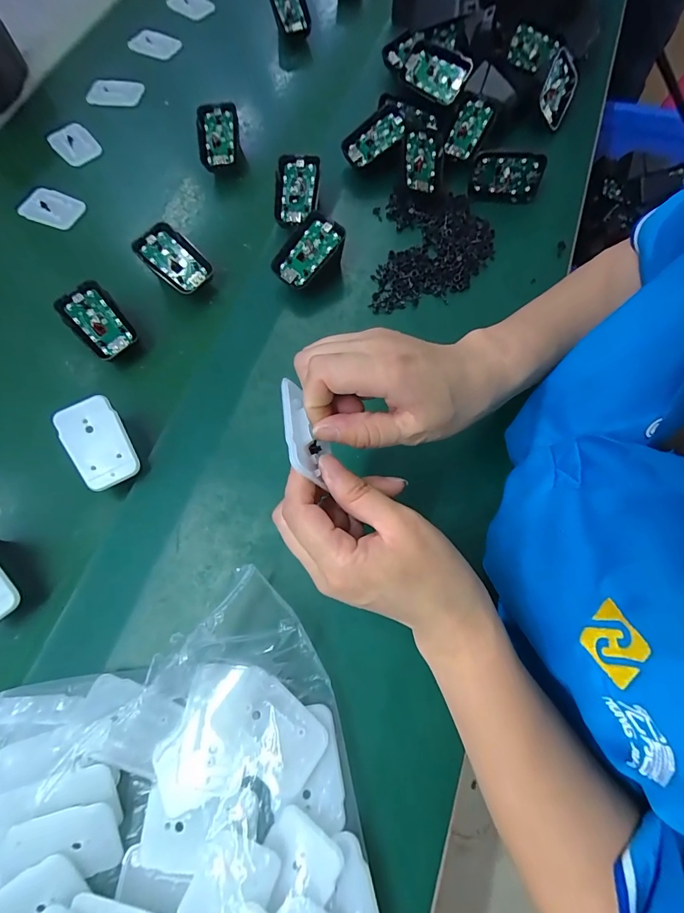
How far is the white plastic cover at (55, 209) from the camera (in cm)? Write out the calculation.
Edge pixels: (24, 199), (80, 218)
Physical size ≈ 6.5 cm
Size in the image = √((80 - 24)² + (218 - 199)²) = 59 px
Focal length ≈ 400 px
Depth = focal length × physical size / size in the image = 400 × 6.5 / 59 = 44.1 cm
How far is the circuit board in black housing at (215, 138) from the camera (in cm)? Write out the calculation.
Edge pixels: (210, 104), (217, 172)
Physical size ≈ 7.5 cm
Size in the image = √((217 - 210)² + (172 - 104)²) = 68 px
Depth = focal length × physical size / size in the image = 400 × 7.5 / 68 = 44.1 cm
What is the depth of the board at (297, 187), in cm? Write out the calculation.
Edge pixels: (297, 155), (293, 227)
Physical size ≈ 7.0 cm
Size in the image = √((297 - 293)² + (227 - 155)²) = 72 px
Depth = focal length × physical size / size in the image = 400 × 7.0 / 72 = 38.9 cm
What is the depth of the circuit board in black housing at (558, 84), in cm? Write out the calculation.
Edge pixels: (571, 55), (546, 124)
Physical size ≈ 8.3 cm
Size in the image = √((571 - 546)² + (124 - 55)²) = 73 px
Depth = focal length × physical size / size in the image = 400 × 8.3 / 73 = 45.5 cm
